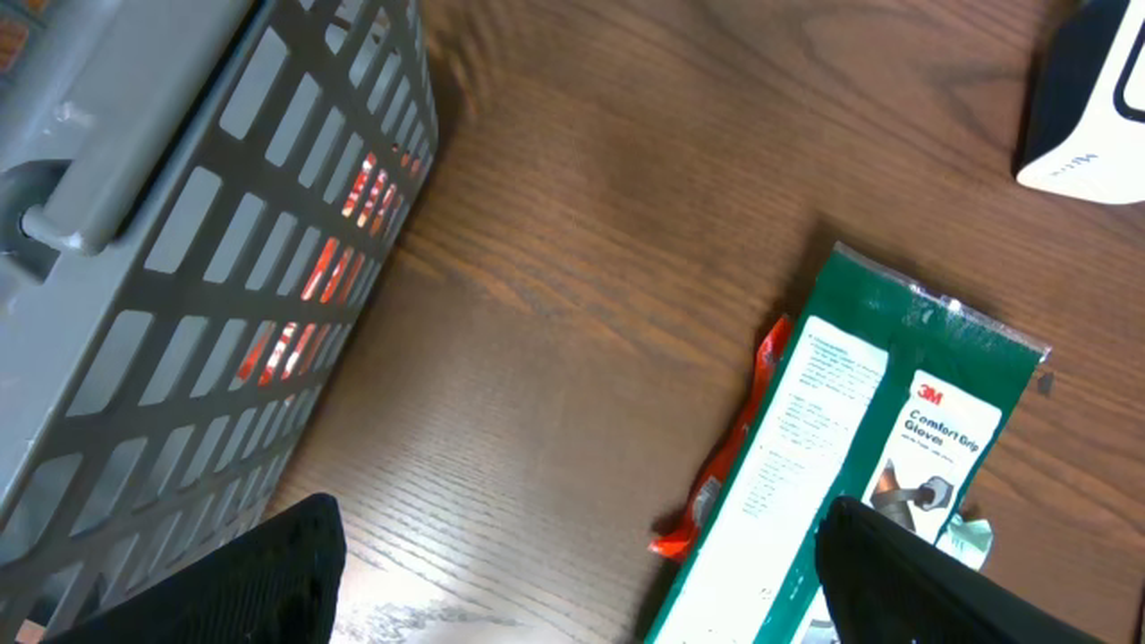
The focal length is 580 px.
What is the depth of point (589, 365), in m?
0.370
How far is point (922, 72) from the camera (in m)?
0.393
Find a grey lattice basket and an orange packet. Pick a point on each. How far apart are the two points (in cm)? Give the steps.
Grey lattice basket: at (172, 331), depth ≈ 14.9 cm
Orange packet: at (673, 544), depth ≈ 36.0 cm
Difference across the image ≈ 21.4 cm
Depth difference = 36.0 - 14.9 = 21.1 cm
Distance = √(difference across the image² + depth difference²) = √(21.4² + 21.1²) = 30.1 cm
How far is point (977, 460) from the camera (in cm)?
33.2
